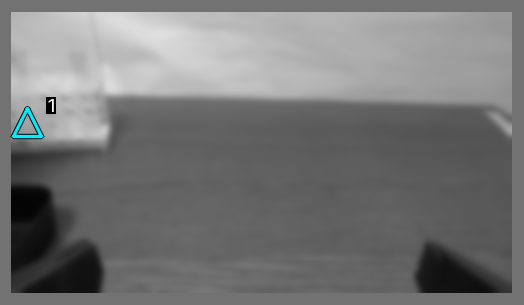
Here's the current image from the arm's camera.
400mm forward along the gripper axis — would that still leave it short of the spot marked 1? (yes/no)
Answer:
No
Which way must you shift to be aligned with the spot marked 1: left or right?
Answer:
Left
